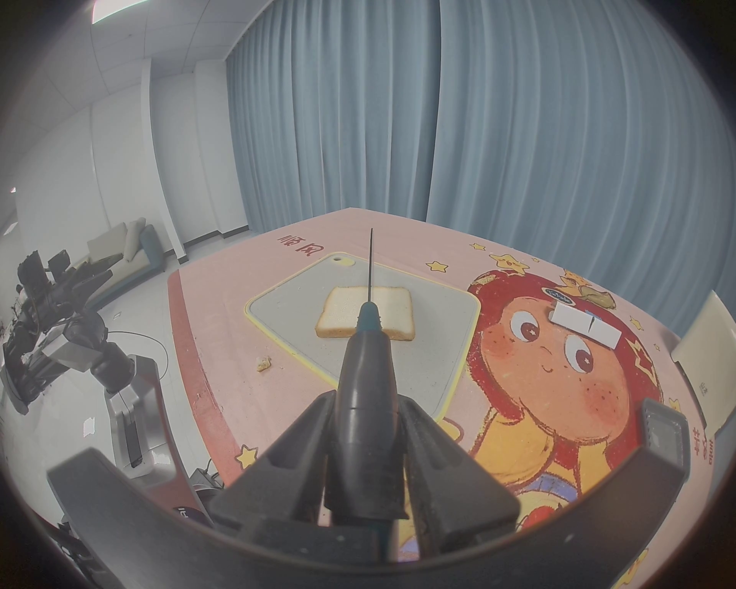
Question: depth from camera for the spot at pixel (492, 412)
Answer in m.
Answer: 0.132m

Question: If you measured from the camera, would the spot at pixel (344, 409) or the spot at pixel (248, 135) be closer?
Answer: the spot at pixel (344, 409)

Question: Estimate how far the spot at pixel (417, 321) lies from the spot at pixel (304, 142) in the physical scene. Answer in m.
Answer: 1.742m

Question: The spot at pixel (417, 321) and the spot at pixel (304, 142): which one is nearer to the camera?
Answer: the spot at pixel (417, 321)

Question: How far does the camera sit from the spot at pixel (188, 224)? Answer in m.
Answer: 2.424m

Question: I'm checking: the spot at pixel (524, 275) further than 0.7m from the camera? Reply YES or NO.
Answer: NO

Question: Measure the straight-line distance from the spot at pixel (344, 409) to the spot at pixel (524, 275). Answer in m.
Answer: 0.392m

